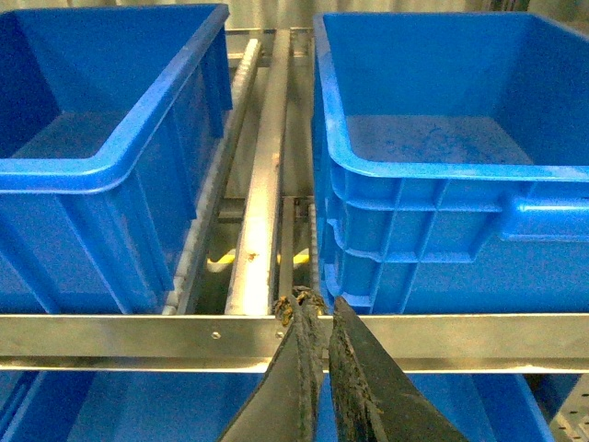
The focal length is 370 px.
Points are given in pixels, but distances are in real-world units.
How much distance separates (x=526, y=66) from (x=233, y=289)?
0.537 meters

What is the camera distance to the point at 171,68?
35.0cm

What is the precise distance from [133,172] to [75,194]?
0.041m

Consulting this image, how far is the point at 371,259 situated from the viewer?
27.0 cm

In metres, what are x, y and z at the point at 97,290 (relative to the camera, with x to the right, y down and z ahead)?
(-0.164, 0.054, 0.302)

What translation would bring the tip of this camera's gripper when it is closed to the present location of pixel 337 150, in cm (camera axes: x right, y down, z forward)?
(1.9, -7.0, 13.3)

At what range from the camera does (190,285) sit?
1.245 feet

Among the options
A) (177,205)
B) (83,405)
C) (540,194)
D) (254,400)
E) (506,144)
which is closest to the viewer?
(254,400)

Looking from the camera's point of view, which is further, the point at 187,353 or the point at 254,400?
the point at 187,353

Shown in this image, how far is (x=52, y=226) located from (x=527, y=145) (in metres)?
0.593

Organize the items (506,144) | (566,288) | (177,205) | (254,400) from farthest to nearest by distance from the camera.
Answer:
1. (506,144)
2. (177,205)
3. (566,288)
4. (254,400)

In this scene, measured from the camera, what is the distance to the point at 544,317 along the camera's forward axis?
11.90 inches

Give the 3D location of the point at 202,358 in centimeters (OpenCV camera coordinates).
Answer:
(-8.6, 12.6, 34.5)

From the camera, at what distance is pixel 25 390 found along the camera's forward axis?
2.174 ft

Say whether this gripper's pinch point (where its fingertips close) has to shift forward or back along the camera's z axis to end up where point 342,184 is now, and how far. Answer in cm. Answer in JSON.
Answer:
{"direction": "forward", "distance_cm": 13.6}

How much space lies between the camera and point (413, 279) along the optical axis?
0.900 feet

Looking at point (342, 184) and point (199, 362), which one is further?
point (199, 362)

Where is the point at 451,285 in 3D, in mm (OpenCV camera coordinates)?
(123, 48, 287)

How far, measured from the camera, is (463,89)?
0.608 metres

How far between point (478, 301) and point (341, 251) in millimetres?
128

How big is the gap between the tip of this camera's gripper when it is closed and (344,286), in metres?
0.201

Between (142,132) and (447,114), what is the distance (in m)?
0.550

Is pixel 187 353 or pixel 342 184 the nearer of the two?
pixel 342 184

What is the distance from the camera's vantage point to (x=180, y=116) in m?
0.366

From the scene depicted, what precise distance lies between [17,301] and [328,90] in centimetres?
31.9

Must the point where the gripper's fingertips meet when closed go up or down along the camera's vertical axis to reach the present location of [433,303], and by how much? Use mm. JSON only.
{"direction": "down", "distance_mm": 43}

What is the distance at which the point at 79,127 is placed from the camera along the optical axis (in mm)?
637
